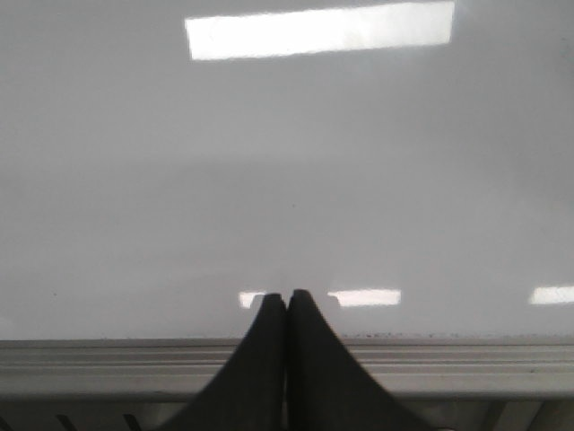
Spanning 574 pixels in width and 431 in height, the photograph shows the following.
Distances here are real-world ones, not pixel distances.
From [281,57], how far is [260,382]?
0.455 feet

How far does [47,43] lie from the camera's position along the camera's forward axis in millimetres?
178

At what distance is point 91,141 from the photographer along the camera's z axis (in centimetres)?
17.6

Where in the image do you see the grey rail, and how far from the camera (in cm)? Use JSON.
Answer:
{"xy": [466, 364], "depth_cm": 15.2}

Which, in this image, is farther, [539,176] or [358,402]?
[539,176]

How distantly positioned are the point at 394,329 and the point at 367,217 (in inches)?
1.69

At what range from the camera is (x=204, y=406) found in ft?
0.215

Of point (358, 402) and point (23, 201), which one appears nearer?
point (358, 402)

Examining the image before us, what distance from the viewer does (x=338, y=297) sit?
0.169 meters

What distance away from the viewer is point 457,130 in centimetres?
17.5

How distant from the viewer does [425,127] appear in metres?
0.175

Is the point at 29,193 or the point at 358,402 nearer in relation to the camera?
the point at 358,402

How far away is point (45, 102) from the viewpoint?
0.177 m

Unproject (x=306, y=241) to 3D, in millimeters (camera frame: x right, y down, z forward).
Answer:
(6, 14, 172)

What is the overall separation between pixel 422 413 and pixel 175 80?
0.158 metres

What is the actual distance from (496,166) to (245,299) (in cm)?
11.1

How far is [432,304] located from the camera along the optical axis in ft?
0.540

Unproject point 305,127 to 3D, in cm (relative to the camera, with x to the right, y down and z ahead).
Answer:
(0.6, -3.1, 17.7)
